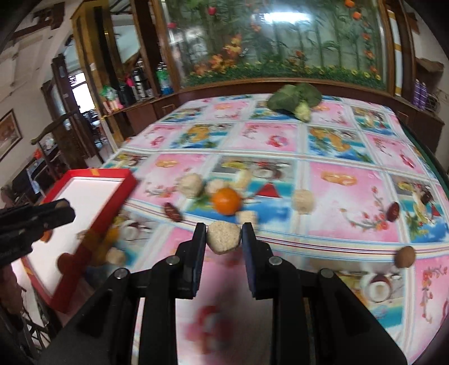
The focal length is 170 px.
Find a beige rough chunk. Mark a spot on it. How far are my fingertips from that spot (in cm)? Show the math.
Where the fingertips would meet: pixel (224, 232), depth ~ 12.9 cm
Beige rough chunk: pixel (223, 235), depth ~ 11.1 cm
Forward = object depth - fingertip depth = 11.1 - 12.9 = -1.8 cm
Right of the fingertips ~ 0.0 cm
Down from the fingertips ~ -0.4 cm
Distance = sqrt(forward**2 + right**2 + down**2) = sqrt((-1.8)**2 + 0.0**2 + (-0.4)**2) = 1.8 cm
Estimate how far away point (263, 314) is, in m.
0.105
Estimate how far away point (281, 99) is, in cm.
36.6
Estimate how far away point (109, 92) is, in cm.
138.9
